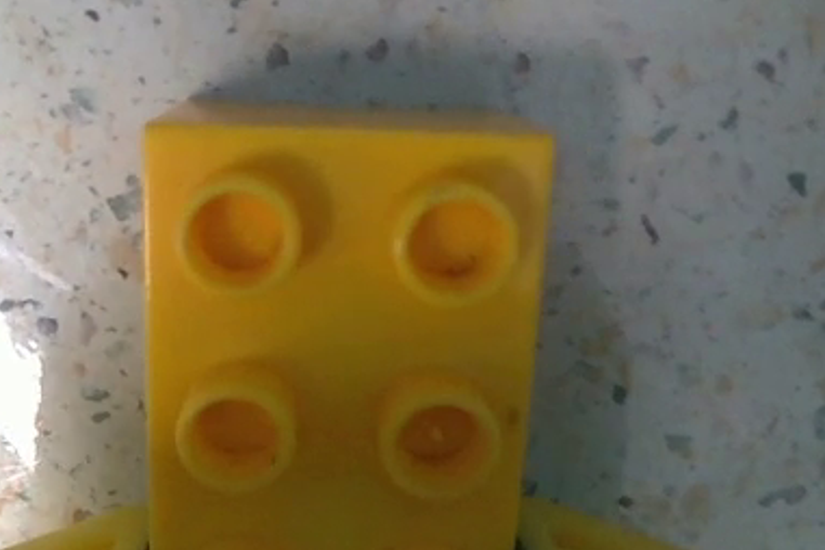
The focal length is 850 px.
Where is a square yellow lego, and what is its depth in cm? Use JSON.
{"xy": [345, 258], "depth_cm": 6.7}
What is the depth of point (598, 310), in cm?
8.7
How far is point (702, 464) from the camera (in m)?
0.091
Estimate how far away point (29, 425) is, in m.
0.091
